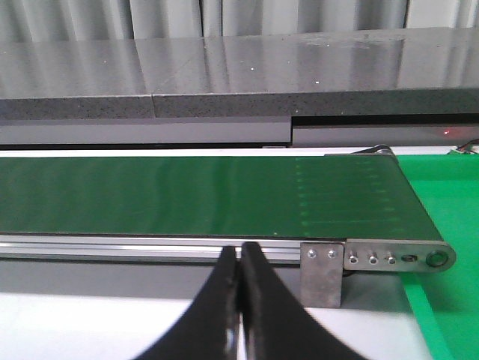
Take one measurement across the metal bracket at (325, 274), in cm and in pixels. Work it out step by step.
True size ≈ 3.3 cm
Endpoints: (301, 274), (342, 274)
Size in pixels = 342 - 301 = 41 px
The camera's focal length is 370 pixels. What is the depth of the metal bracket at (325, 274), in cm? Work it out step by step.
Depth = focal length · true size / size in pixels = 370 · 3.3 / 41 = 29.8 cm
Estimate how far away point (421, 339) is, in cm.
28.7
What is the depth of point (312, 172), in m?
0.390
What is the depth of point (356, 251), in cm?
28.7
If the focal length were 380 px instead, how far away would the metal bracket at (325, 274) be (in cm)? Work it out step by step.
Depth = focal length · true size / size in pixels = 380 · 3.3 / 41 = 30.6 cm
